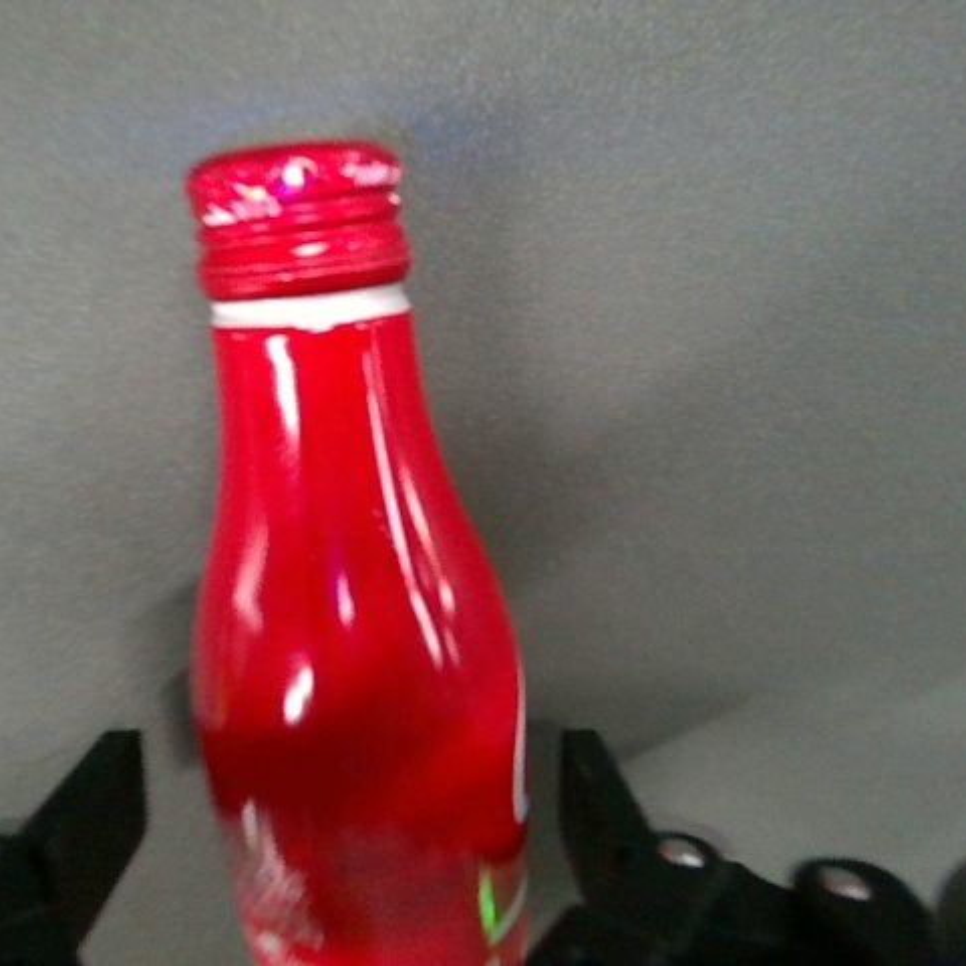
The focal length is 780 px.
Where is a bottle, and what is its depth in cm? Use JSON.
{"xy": [357, 695], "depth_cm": 11.1}
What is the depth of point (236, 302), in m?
0.11
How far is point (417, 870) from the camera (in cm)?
11.7
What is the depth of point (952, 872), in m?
0.17
